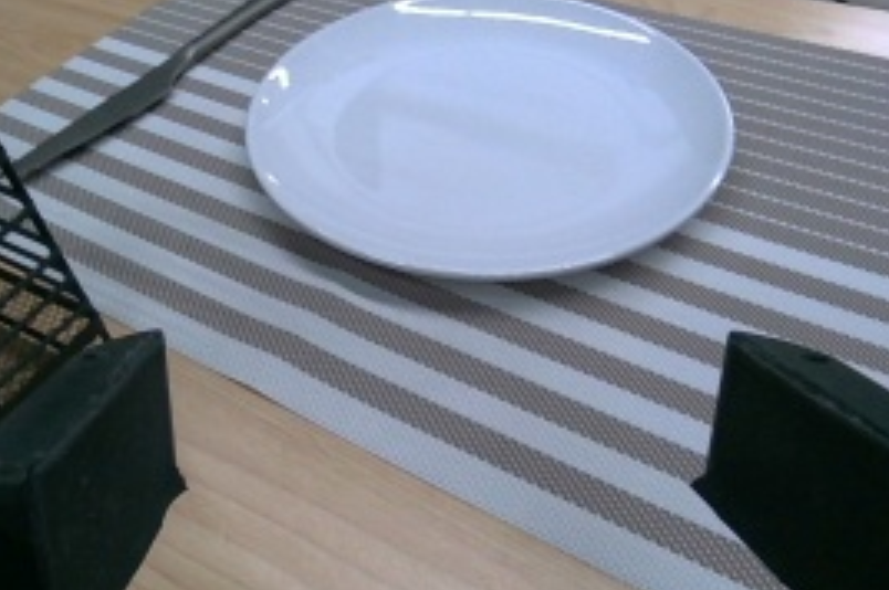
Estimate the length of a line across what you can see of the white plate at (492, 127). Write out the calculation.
Physical size ≈ 19.6 cm
Edges: (247, 135), (731, 135)
Apparent size = 731 − 247 = 484 px
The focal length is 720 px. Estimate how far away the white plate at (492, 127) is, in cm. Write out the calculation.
Distance = focal length × physical size / apparent size = 720 × 19.6 / 484 = 29.2 cm
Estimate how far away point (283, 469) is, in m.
0.224
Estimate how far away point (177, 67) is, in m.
0.368
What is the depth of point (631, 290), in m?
0.259
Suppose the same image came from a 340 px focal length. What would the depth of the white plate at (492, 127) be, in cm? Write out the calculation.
Distance = focal length × physical size / apparent size = 340 × 19.6 / 484 = 13.8 cm
